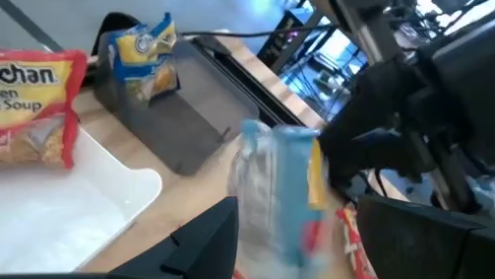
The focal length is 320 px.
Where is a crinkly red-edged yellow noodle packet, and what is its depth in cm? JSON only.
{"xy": [14, 86], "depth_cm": 25.4}
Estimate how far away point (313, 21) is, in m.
1.737
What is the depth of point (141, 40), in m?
0.377
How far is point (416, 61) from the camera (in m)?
0.163
